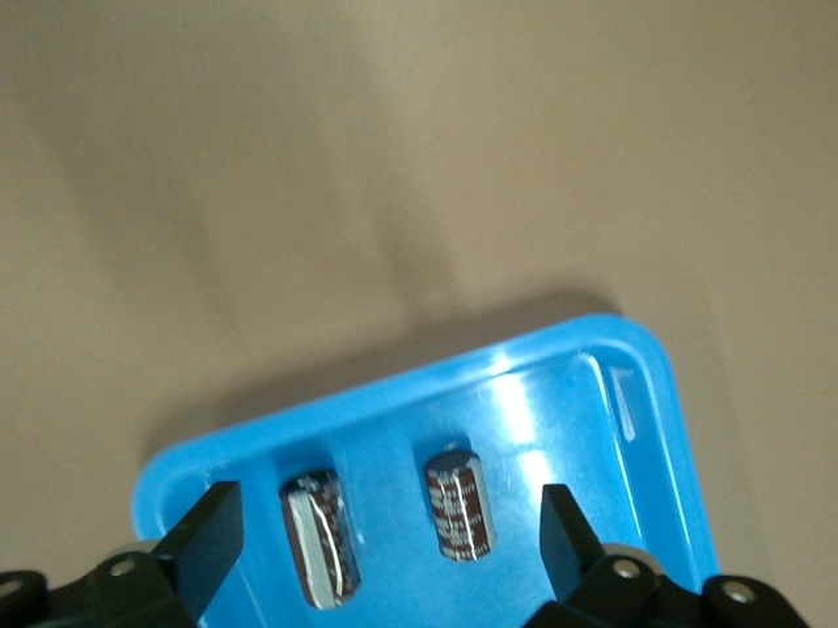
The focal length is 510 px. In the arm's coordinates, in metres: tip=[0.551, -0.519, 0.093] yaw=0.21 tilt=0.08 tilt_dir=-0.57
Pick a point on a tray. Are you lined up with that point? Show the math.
Tray: pixel (550, 393)
Where the gripper would land: (392, 411)
Offset right in the picture ≈ 0.082 m
Offset up in the picture ≈ 0.007 m
Picture right, in the arm's axes = (cos(yaw), sin(yaw)) = (cos(0.21), sin(0.21)) = (0.978, 0.208)
Picture up, in the arm's axes = (-sin(yaw), cos(yaw)) = (-0.208, 0.978)
Move = offset right × picture right + offset up × picture up = 0.082 × (0.978, 0.208) + 0.007 × (-0.208, 0.978) = (0.079, 0.024) m
New position = tip + move = (0.551, -0.519) + (0.079, 0.024) = (0.630, -0.495) m
Distance to move = √(0.079² + 0.024²) = 0.083 m
Lined up (within 0.02 m)? 0.083 ≥ 0.02, so no
